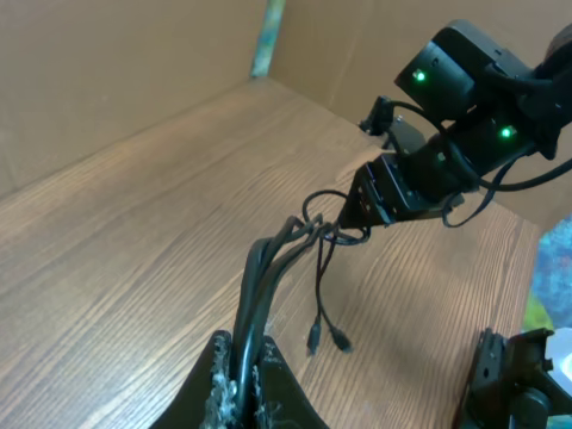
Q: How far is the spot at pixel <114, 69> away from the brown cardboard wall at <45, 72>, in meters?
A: Looks like 0.132 m.
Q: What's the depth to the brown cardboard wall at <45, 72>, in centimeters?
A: Somewhere near 55.2 cm.
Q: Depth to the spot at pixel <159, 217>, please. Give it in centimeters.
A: The depth is 65.8 cm.
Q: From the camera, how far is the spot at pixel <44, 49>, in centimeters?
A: About 53.3 cm from the camera.
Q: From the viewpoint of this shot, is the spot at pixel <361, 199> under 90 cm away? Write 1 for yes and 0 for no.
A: 1
